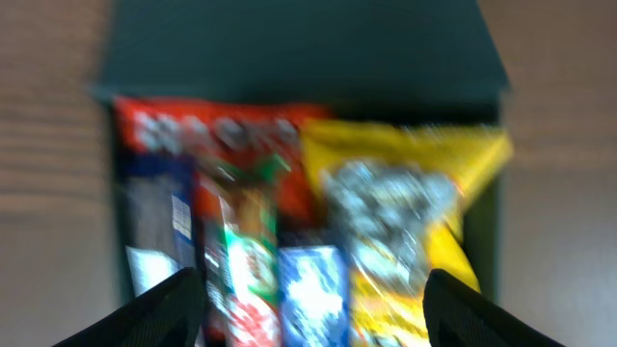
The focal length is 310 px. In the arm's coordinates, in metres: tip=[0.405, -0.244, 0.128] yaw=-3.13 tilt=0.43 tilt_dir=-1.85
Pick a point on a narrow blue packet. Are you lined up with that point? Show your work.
Narrow blue packet: pixel (313, 278)
Spot straight below the gripper: (292, 234)
Gap right in the image: about 0.010 m
Gap up in the image: about -0.020 m
Image right, in the arm's axes = (cos(yaw), sin(yaw)) = (cos(-3.13), sin(-3.13)) = (-1.000, -0.012)
Image up, in the arm's axes = (-sin(yaw), cos(yaw)) = (0.012, -1.000)
Move = gap right * image right + gap up * image up = 0.010 * (-1.000, -0.012) + (-0.020) * (0.012, -1.000) = (-0.010, 0.020) m
Goal = tip + move = (0.405, -0.244) + (-0.010, 0.020) = (0.395, -0.224) m
Length of the move = sqrt((-0.010)^2 + 0.020^2) = 0.022 m
Lined up (within 0.02 m)? 0.022 >= 0.02, so no
